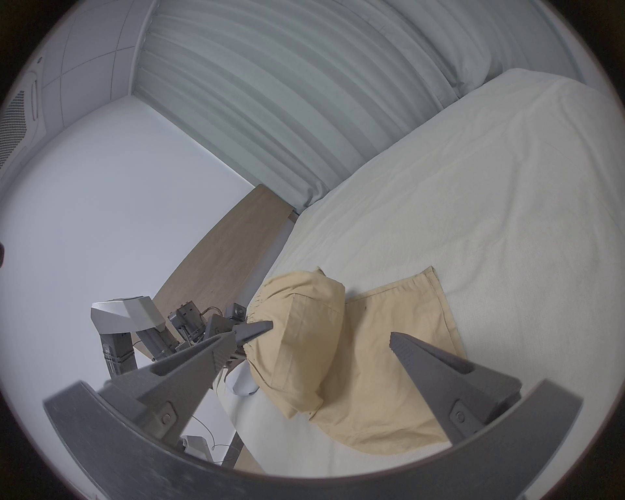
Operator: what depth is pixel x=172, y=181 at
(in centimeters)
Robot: 101.1 centimeters
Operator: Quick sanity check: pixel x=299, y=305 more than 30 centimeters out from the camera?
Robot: no
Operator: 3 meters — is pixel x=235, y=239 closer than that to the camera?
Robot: yes
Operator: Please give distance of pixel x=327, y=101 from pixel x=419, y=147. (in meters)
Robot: 0.655 meters
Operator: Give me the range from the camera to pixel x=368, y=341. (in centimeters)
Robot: 27.0 centimeters
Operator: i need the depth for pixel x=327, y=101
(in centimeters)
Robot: 83.2 centimeters
